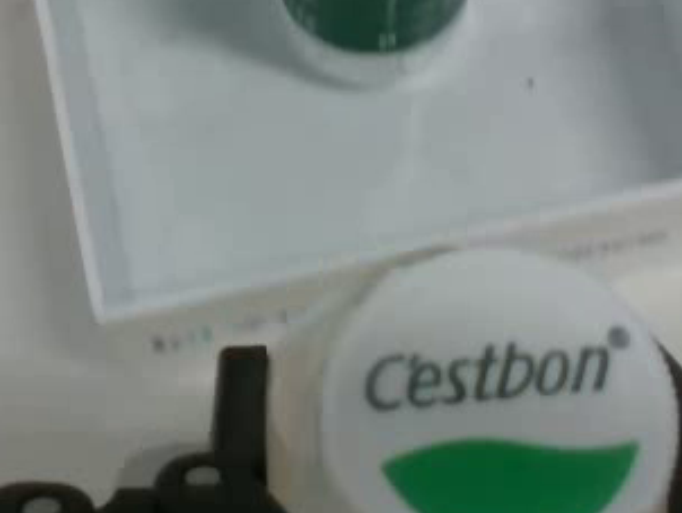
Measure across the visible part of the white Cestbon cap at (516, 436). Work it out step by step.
Actual span ≈ 4.6 cm
Edges: (269, 436), (678, 436)
Apparent span = 678 − 269 = 409 px
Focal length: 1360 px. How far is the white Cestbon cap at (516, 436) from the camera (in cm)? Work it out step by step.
Depth = focal length × actual span / apparent span = 1360 × 4.6 / 409 = 15.3 cm
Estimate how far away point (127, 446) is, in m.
0.430
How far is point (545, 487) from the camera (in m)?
0.151
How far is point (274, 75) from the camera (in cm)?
45.8
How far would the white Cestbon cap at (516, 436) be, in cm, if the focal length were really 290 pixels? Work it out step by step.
Depth = focal length × actual span / apparent span = 290 × 4.6 / 409 = 3.3 cm
